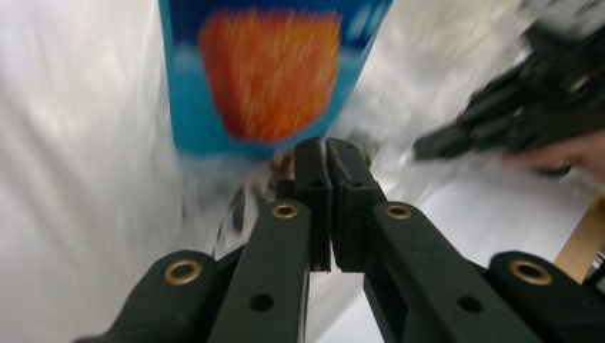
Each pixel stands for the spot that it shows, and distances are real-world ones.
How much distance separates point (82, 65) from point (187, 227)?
151 mm

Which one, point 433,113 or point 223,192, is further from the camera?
point 433,113

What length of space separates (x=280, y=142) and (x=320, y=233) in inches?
4.75

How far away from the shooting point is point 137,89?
223mm

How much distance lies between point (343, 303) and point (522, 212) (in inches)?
7.47

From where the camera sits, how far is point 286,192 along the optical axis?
0.315 feet

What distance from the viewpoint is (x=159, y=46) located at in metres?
0.26

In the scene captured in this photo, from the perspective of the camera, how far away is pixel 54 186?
0.17m

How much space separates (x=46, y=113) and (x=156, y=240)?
0.365ft

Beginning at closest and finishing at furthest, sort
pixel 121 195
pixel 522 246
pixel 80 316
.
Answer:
pixel 80 316 → pixel 121 195 → pixel 522 246

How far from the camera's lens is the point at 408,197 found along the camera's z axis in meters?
0.23

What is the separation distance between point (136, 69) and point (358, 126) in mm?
180

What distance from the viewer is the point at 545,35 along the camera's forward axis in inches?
7.77

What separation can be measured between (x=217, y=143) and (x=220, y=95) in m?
0.04

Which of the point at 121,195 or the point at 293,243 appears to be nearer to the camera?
the point at 293,243

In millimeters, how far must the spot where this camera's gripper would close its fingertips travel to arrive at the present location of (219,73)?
77

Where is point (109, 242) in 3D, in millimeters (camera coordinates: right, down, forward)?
(-100, 37, 159)

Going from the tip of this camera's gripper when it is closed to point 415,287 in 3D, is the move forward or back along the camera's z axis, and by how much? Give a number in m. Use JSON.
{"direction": "back", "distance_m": 0.058}

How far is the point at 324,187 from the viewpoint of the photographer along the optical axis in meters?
0.09

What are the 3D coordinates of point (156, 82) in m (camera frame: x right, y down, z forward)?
(-0.110, -0.067, 0.232)

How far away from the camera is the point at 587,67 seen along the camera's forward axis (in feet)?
0.63

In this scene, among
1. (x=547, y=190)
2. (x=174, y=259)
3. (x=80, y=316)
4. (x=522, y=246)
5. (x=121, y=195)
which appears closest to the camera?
(x=174, y=259)

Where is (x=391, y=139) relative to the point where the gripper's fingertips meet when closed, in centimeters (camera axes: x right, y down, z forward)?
(6.7, -3.0, 15.5)

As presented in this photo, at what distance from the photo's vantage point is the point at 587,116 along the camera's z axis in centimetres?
20.9

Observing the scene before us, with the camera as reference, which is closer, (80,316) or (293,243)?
(293,243)

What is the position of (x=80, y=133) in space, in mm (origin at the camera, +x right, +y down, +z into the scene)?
(-137, -24, 190)

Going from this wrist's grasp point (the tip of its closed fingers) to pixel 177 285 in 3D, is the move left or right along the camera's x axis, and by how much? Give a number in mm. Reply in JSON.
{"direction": "left", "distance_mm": 32}
